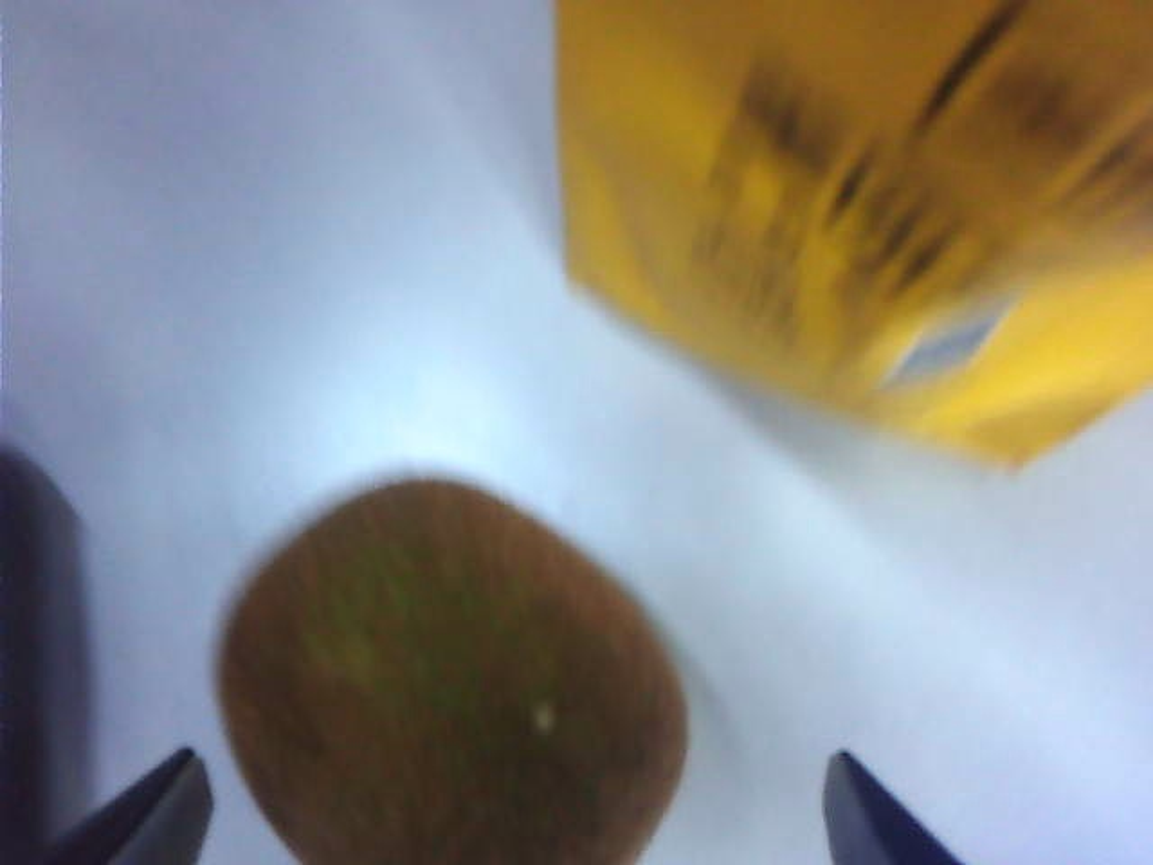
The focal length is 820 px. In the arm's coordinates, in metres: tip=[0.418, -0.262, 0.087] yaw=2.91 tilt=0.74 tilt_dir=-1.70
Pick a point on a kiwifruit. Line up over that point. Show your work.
Kiwifruit: pixel (445, 694)
Going straight down, the gripper lands at: (531, 745)
Error right in the image ≈ -0.011 m
Error up in the image ≈ 0.006 m
Image right, in the arm's axes = (cos(yaw), sin(yaw)) = (cos(2.91), sin(2.91)) = (-0.973, 0.230)
Image up, in the arm's axes = (-sin(yaw), cos(yaw)) = (-0.230, -0.973)
Move = error right × image right + error up × image up = -0.011 × (-0.973, 0.230) + 0.006 × (-0.230, -0.973) = (0.009, -0.008) m
New position = tip + move = (0.418, -0.262) + (0.009, -0.008) = (0.427, -0.270) m
Distance to move = √(0.009² + (-0.008)²) = 0.012 m
Lined up before the move (within 0.02 m)? 0.012 < 0.02, so yes
